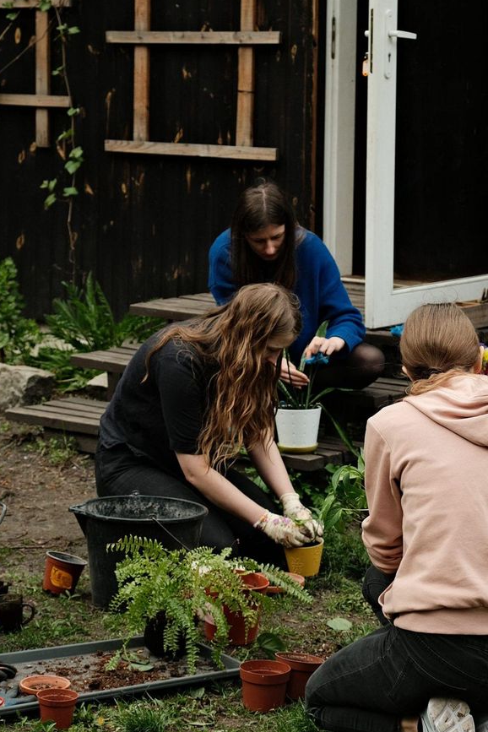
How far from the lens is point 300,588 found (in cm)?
582

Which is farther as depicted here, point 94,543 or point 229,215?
point 229,215

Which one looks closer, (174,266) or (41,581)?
(41,581)

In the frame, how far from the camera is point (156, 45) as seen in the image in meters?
11.3

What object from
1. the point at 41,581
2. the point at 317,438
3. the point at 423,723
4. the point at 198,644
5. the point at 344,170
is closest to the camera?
the point at 423,723

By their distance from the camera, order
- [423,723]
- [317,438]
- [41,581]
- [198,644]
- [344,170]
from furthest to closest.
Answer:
[344,170]
[317,438]
[41,581]
[198,644]
[423,723]

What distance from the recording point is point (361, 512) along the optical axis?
764 centimetres

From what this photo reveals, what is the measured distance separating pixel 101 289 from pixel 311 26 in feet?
9.11

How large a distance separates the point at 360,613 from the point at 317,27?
4.67m

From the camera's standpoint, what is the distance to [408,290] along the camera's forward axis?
9.04 m

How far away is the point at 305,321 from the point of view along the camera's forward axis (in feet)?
26.8

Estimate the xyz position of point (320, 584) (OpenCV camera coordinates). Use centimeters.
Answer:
(28, 82, 686)

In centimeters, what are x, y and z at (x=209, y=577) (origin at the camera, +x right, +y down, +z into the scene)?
(-10, 62, 542)

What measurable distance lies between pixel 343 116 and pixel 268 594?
4419 mm

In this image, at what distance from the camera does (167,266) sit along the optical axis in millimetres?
11608

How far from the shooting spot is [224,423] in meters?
6.50

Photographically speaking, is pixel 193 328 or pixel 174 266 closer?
pixel 193 328

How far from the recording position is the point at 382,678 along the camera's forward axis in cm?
462

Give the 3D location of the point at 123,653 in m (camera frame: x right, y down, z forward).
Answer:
(-0.37, 0.88, 5.62)

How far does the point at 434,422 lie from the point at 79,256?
810 centimetres

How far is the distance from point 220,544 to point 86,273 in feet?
19.5

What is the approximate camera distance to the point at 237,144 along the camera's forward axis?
10756 mm

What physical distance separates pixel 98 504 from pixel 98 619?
0.44 metres
